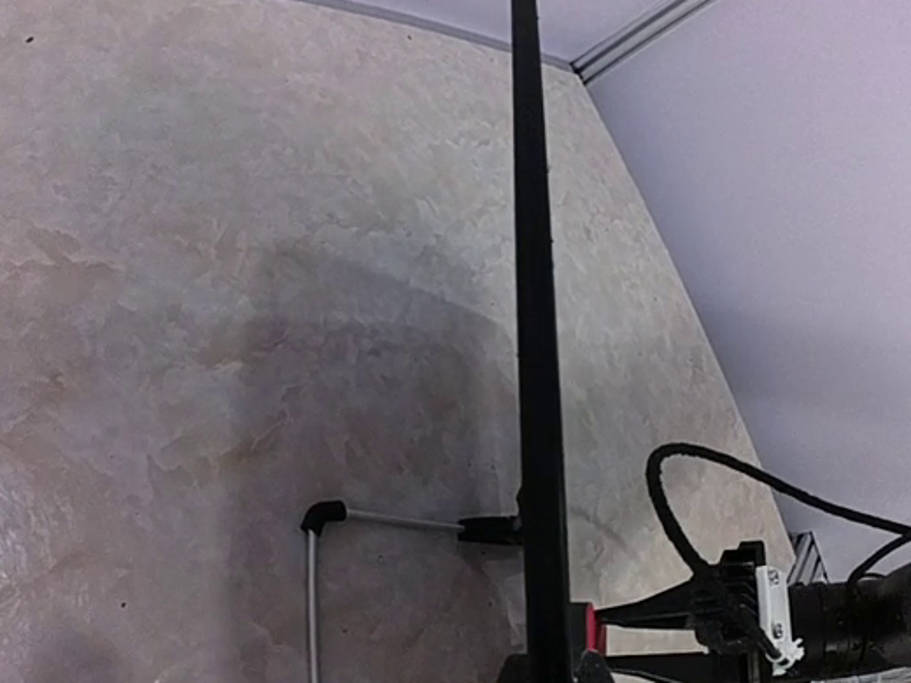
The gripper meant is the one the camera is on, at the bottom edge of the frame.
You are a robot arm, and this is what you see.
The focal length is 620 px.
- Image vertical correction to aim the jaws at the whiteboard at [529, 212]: Up.
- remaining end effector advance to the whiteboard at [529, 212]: 39 mm.
